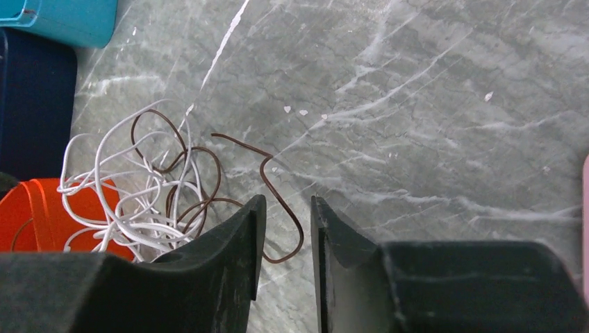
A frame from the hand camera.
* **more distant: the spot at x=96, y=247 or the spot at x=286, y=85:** the spot at x=96, y=247
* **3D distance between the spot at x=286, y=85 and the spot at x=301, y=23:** 3.5 centimeters
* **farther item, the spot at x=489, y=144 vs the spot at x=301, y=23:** the spot at x=301, y=23
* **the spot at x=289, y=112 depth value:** 17.1 centimeters
